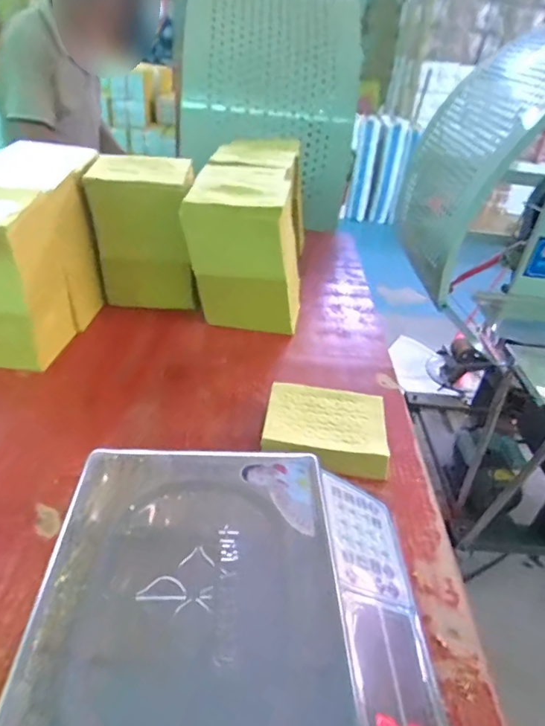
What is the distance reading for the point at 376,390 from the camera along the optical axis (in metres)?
0.76

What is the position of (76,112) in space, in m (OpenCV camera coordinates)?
(-0.575, -0.735, 1.383)

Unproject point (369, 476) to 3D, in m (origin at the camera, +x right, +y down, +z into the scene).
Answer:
(0.123, 0.143, 0.594)

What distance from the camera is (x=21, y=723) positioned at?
0.29m

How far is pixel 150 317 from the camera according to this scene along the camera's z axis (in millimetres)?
853

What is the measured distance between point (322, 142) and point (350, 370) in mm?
753

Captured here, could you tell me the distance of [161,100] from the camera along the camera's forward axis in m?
2.11

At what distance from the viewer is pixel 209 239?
754 millimetres

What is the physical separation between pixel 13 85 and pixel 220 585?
148.2cm

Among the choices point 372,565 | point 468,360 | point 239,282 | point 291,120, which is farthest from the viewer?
point 468,360

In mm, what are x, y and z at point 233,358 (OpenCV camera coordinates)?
(-65, -8, 790)

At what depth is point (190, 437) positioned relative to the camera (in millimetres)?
634

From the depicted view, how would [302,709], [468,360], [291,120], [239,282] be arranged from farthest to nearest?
[468,360], [291,120], [239,282], [302,709]

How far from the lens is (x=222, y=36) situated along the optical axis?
3.765ft

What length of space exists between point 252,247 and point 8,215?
13.33 inches

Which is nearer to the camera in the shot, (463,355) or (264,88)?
(264,88)

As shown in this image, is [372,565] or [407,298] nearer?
[372,565]

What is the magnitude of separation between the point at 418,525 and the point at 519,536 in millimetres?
994

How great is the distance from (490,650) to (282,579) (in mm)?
1422

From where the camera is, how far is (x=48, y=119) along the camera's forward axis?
1.37 meters

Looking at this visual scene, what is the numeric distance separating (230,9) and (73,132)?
589 millimetres

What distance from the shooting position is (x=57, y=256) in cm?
70.6

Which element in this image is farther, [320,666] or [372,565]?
[372,565]
